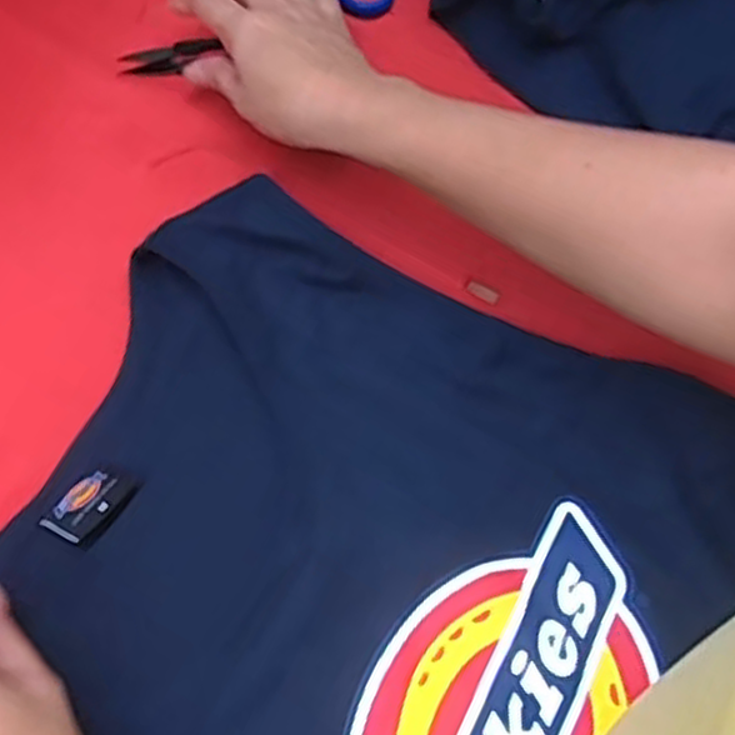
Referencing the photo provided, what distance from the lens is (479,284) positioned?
0.490m

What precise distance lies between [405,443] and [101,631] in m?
0.172

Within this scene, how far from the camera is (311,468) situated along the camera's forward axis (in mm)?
426

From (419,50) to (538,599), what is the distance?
34.6 cm

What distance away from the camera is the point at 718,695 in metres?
0.288

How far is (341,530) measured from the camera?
1.368ft

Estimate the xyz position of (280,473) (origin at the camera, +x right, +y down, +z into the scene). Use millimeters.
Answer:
(-44, 52, 421)

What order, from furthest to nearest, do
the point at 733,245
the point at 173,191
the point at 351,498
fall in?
the point at 173,191 → the point at 351,498 → the point at 733,245

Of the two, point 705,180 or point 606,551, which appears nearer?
point 705,180

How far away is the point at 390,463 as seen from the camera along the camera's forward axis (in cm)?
43.5

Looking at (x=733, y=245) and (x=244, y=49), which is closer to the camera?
(x=733, y=245)

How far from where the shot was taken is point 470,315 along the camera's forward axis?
0.469 meters

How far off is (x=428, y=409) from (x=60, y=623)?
20.6 centimetres

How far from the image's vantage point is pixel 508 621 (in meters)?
0.412

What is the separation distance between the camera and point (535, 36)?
1.768ft

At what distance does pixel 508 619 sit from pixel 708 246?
187 millimetres

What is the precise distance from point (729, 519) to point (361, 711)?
194mm

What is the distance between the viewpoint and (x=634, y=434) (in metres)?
0.441

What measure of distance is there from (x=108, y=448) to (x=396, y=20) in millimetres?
343

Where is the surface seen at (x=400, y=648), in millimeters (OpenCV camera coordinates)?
(14, 129, 401)

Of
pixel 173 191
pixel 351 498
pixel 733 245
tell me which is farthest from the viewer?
pixel 173 191

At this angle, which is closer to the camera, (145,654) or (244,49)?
(145,654)

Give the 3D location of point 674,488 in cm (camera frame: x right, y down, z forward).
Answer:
(14.5, 5.8, 43.4)
